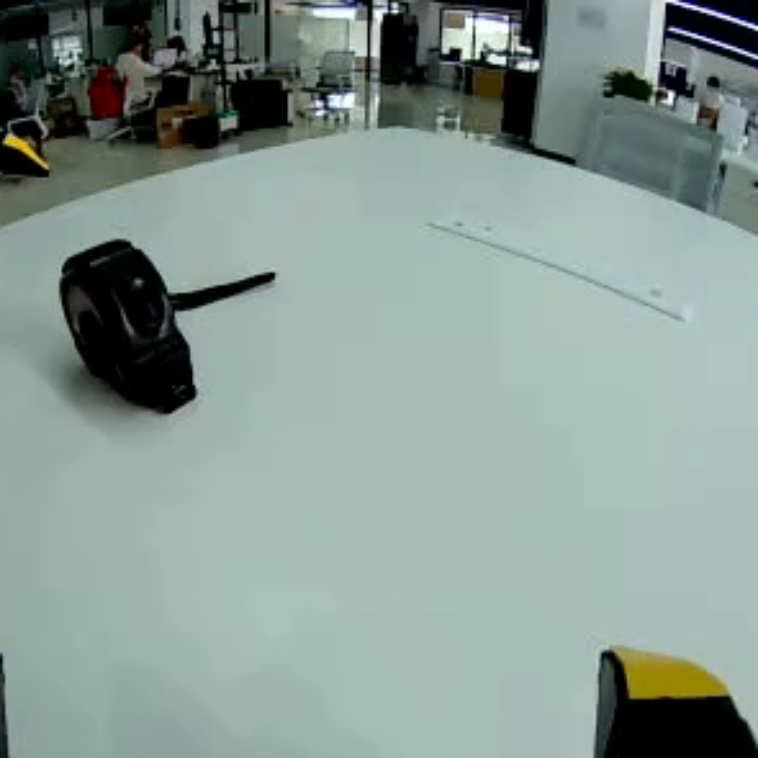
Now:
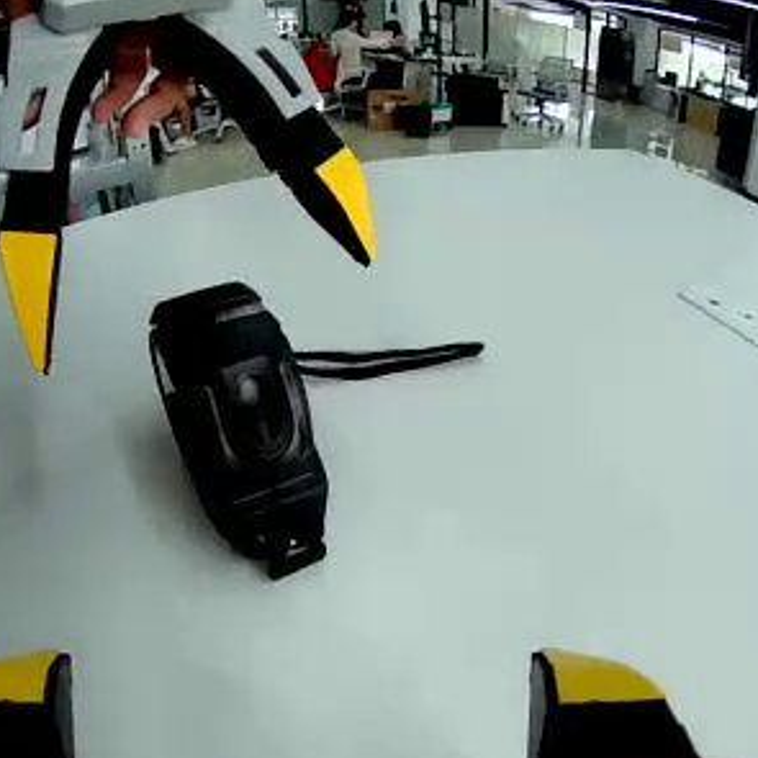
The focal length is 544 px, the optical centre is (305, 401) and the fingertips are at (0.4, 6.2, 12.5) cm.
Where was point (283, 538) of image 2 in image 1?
[169, 385]
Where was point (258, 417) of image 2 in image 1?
[147, 300]
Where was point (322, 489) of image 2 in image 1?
[186, 352]
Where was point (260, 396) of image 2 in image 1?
[147, 287]
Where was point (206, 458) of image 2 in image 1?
[111, 345]
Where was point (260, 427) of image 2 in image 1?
[149, 307]
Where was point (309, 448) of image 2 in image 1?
[174, 329]
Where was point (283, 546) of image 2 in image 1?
[170, 389]
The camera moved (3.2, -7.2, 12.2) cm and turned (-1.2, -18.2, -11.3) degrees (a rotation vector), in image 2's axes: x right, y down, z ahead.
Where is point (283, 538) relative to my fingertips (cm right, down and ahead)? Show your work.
Match in image 1: (169, 385)
Lens distortion: small
Corrected for the turn = (169, 385) rotated by (1.2, 18.2, 11.3) degrees = (350, 365)
Disparity in y = 365 − 538 = -173 px
Pixels from centre = 365 − 401 = -36 px
Depth = (focal length × move down − pixels from centre × move ahead) / disparity = (544 × (-7.2) − (-36) × 12.2) / (-173) = (-3916.8 − (-439.2)) / (-173) = -3477.6 / (-173) = 20.1 cm
Right of the camera = (x − centre x) × depth / focal length = (283 − 305) × 20.1 / 544 = -0.8 cm
Down from the camera = (y − centre y) × depth / focal length = (538 − 401) × 20.1 / 544 = 5.1 cm
From the fingertips = (right, down, depth) − fingertips = (-0.8, 5.1, 20.1) − (0.4, 6.2, 12.5) = (-1.2, -1.1, 7.6) cm
Between the fingers? no
